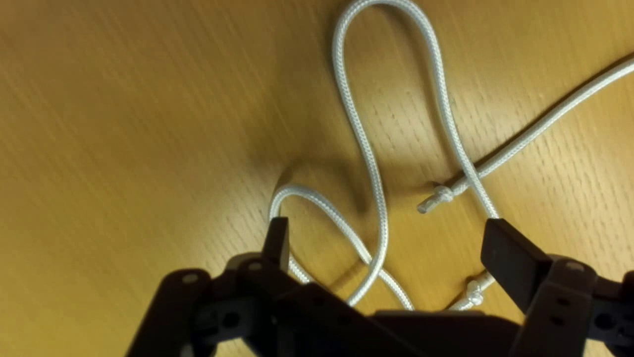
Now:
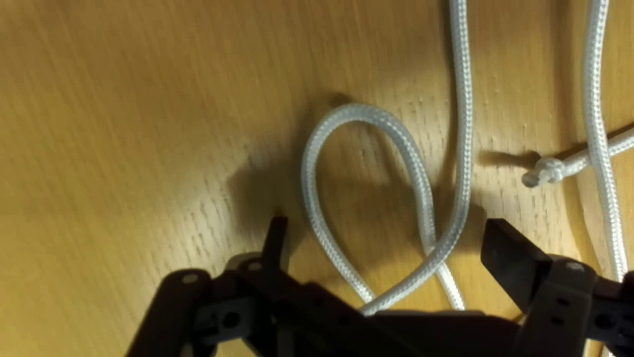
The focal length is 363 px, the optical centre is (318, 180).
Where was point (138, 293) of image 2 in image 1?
hidden
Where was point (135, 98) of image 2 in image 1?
[147, 201]
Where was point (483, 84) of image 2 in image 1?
[381, 144]
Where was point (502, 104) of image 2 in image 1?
[398, 155]
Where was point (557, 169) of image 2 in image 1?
[445, 194]
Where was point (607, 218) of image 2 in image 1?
hidden
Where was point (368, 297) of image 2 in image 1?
hidden
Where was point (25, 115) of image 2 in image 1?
[79, 226]
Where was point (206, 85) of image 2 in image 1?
[191, 184]
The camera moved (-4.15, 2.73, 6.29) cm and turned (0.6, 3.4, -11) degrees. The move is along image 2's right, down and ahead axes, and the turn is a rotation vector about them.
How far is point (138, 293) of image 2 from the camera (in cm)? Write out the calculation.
In image 1: hidden, so can't triangulate
Estimated depth ≈ 17.0 cm
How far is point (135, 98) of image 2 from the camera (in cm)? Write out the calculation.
In image 1: (147, 201)
Lens distortion: small
Corrected for the turn = (147, 201) rotated by (-0.6, -3.4, 11) degrees = (119, 169)
Parallax in y = 169 - 98 = 71 px
Pixels from centre = 169 - 180 = -11 px
Depth = (focal length * move down - pixels from centre * move ahead) / parallax = (363 * 2.73 - (-11) * 6.29) / 71 = (990.99 - (-69.19)) / 71 = 1060.18 / 71 = 14.9 cm
